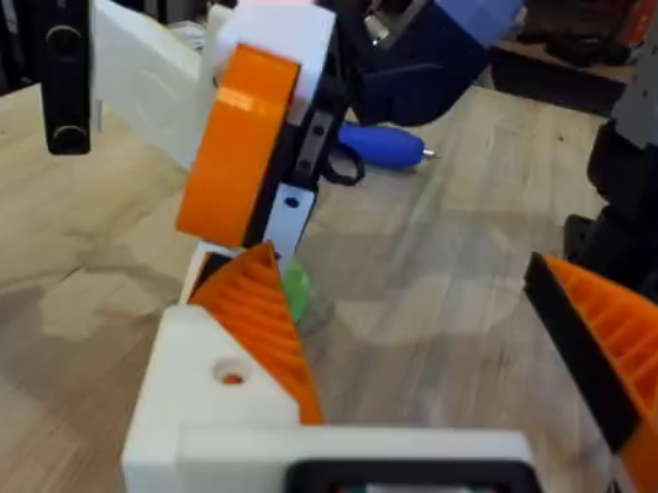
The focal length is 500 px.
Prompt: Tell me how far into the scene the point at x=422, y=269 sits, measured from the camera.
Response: roughly 47.0 cm

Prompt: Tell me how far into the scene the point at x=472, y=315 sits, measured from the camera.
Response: roughly 43.0 cm

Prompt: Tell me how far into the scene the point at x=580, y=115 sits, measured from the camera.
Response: roughly 87.9 cm

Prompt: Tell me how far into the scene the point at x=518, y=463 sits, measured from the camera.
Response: roughly 8.1 cm

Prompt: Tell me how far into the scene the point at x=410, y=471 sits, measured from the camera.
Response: roughly 7.9 cm

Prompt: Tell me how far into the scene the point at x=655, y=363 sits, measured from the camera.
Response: roughly 12.1 cm

